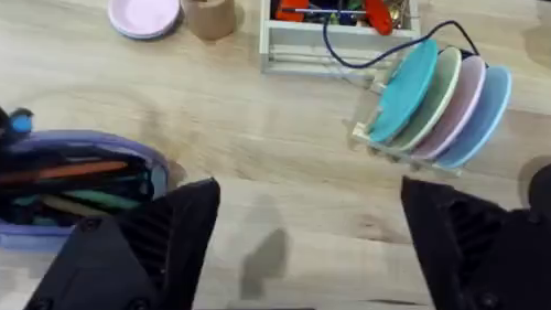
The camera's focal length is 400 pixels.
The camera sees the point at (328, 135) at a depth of 45.3cm.
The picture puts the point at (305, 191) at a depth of 43.0cm.
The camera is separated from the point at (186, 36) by 49.0cm.
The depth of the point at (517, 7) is 52.6cm.
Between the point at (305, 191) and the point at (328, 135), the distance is 7.1cm.
